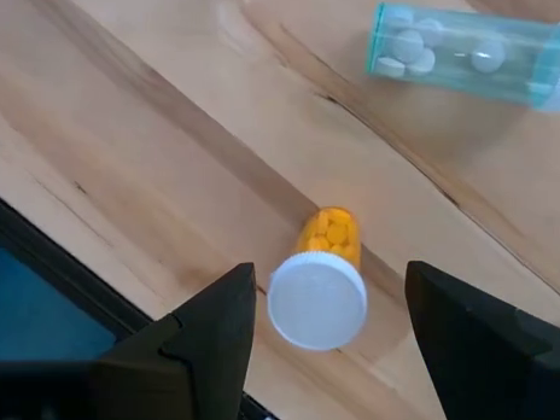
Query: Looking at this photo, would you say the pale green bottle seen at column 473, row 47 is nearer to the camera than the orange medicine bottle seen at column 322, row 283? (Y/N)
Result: N.
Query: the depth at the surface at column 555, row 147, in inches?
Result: Around 5.4 inches.
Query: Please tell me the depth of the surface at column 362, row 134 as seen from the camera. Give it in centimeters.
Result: Around 14.7 centimeters.
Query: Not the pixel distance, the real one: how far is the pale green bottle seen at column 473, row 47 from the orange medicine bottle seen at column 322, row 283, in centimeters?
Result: Around 9.1 centimeters.
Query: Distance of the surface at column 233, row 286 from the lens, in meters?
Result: Around 0.089 meters.
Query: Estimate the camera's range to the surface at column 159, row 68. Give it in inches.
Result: Around 6.0 inches.
